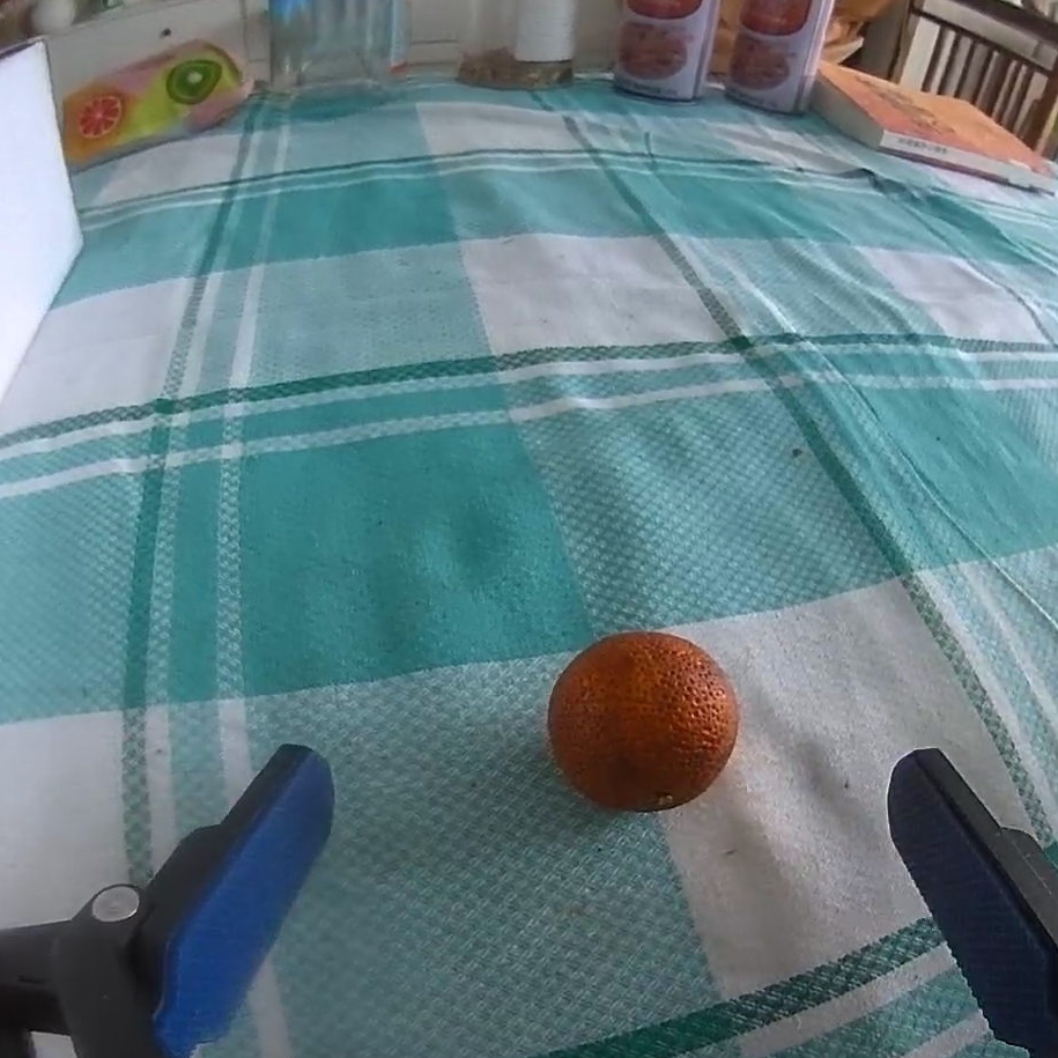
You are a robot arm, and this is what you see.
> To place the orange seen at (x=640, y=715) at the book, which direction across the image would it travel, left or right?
right
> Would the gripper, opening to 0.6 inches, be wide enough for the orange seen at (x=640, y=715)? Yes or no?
no
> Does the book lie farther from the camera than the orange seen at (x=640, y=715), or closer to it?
farther
